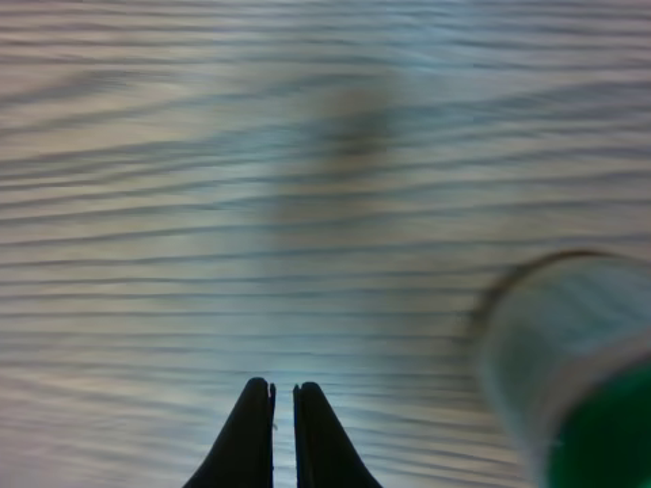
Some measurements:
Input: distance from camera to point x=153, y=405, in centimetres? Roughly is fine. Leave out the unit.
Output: 18
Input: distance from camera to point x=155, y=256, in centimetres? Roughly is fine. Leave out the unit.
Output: 16
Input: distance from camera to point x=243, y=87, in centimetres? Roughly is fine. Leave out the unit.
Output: 14
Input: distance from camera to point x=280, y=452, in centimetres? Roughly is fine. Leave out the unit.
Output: 18
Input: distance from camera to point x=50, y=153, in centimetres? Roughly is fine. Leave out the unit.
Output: 15
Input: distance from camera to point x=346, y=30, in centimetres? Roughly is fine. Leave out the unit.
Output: 13
